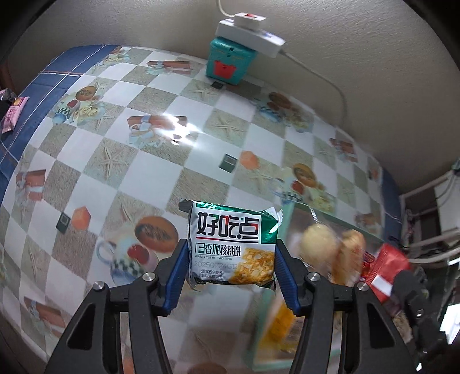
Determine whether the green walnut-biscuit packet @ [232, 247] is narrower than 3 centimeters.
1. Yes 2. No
2.
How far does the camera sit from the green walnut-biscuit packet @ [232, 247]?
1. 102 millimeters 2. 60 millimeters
1.
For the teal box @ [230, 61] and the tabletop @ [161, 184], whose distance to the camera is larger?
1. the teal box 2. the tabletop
1.
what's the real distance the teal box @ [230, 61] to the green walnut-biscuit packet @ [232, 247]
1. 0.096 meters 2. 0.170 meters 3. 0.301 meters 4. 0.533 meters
3.
